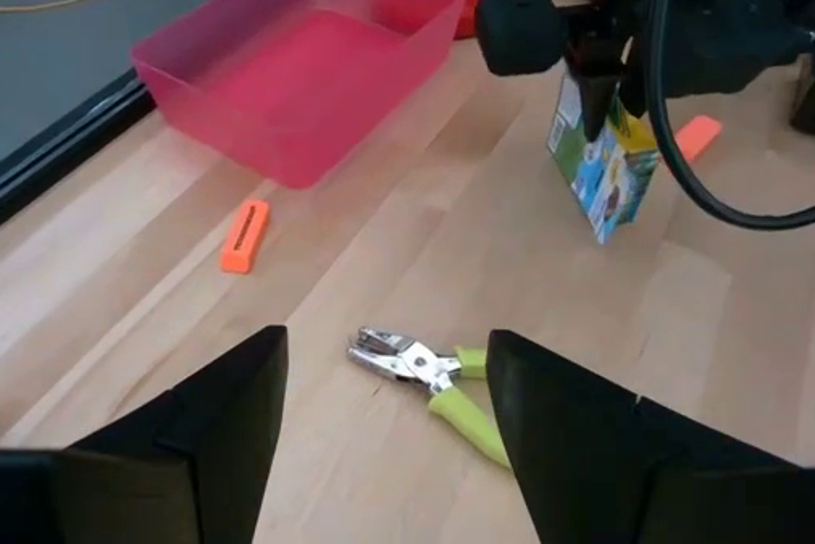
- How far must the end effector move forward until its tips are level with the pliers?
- 17.9cm from the fingertips.
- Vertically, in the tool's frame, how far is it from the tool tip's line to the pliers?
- Looks like 10.3cm down.
